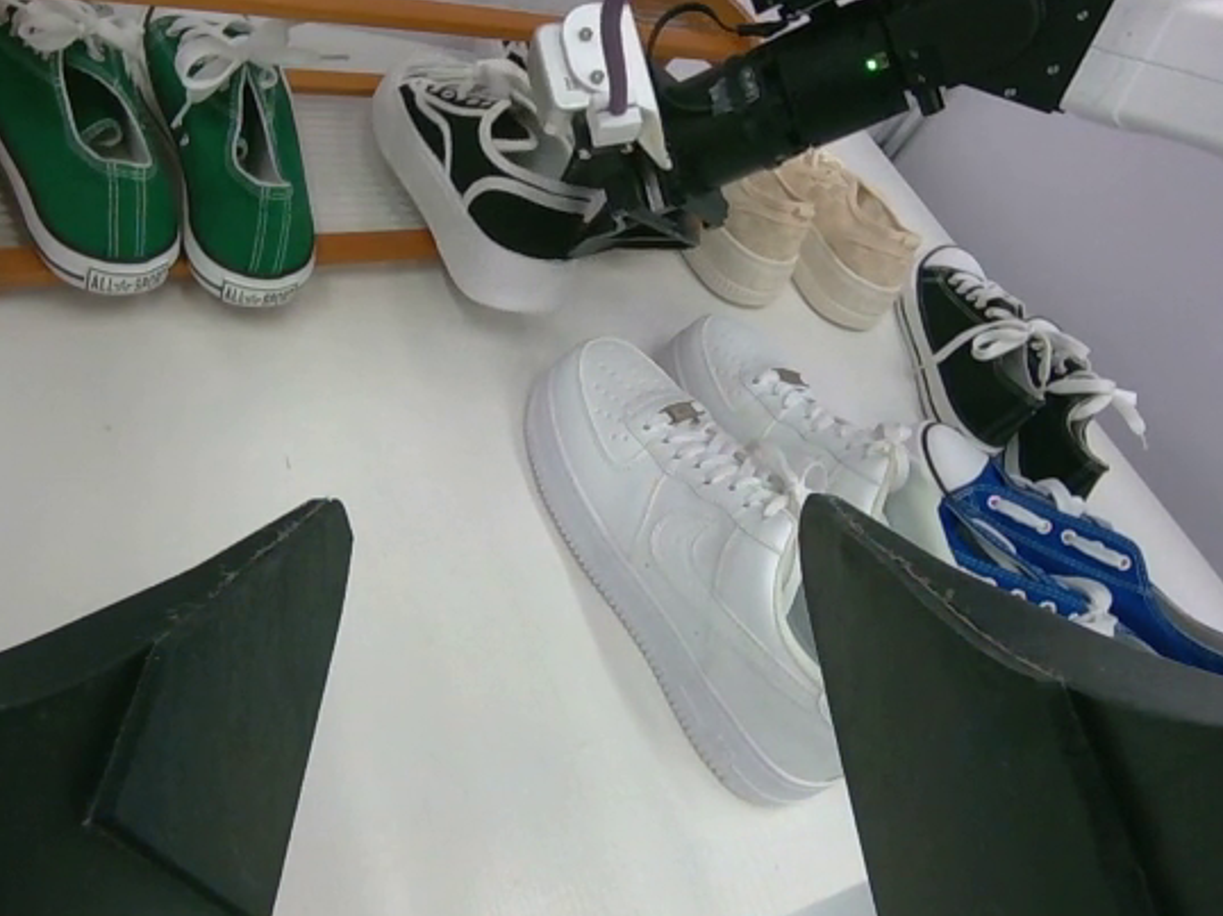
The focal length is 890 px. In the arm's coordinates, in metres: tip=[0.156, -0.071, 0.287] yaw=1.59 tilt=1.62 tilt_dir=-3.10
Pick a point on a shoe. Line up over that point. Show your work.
Shoe: at (669, 517)
Going straight down, the gripper lands at: (294, 913)
Gap right in the image ≈ 0.140 m
Gap up in the image ≈ 0.181 m
Image right, in the arm's axes = (cos(yaw), sin(yaw)) = (cos(1.59), sin(1.59)) = (-0.019, 1.000)
Image up, in the arm's axes = (-sin(yaw), cos(yaw)) = (-1.000, -0.019)
Move = gap right × image right + gap up × image up = 0.140 × (-0.019, 1.000) + 0.181 × (-1.000, -0.019) = (-0.184, 0.137) m
Target = tip + move = (0.156, -0.071) + (-0.184, 0.137) = (-0.028, 0.066) m
Length of the move = √((-0.184)² + 0.137²) = 0.229 m
Lined up to begin with (within 0.02 m)? 0.229 ≥ 0.02, so no
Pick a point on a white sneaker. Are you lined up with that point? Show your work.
White sneaker: at (724, 360)
Going straight down, the gripper lands at: (294, 913)
Gap right in the image ≈ 0.192 m
Gap up in the image ≈ 0.323 m
Image right, in the arm's axes = (cos(yaw), sin(yaw)) = (cos(1.59), sin(1.59)) = (-0.019, 1.000)
Image up, in the arm's axes = (-sin(yaw), cos(yaw)) = (-1.000, -0.019)
Move = gap right × image right + gap up × image up = 0.192 × (-0.019, 1.000) + 0.323 × (-1.000, -0.019) = (-0.327, 0.186) m
Target = tip + move = (0.156, -0.071) + (-0.327, 0.186) = (-0.171, 0.115) m
Length of the move = √((-0.327)² + 0.186²) = 0.376 m
Lined up (within 0.02 m)? 0.376 ≥ 0.02, so no
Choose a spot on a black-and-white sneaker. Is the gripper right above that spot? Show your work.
Black-and-white sneaker: at (455, 126)
Going straight down, the gripper lands at: (294, 913)
Gap right in the image ≈ -0.008 m, after correcting for the viewing angle (in raw pixels, the point is right of the landing spot)
Gap up in the image ≈ 0.403 m
Image right, in the arm's axes = (cos(yaw), sin(yaw)) = (cos(1.59), sin(1.59)) = (-0.019, 1.000)
Image up, in the arm's axes = (-sin(yaw), cos(yaw)) = (-1.000, -0.019)
Move = gap right × image right + gap up × image up = -0.008 × (-0.019, 1.000) + 0.403 × (-1.000, -0.019) = (-0.403, -0.016) m
Target = tip + move = (0.156, -0.071) + (-0.403, -0.016) = (-0.247, -0.087) m
Length of the move = √((-0.403)² + (-0.016)²) = 0.403 m
Lined up (within 0.02 m)? 0.403 ≥ 0.02, so no
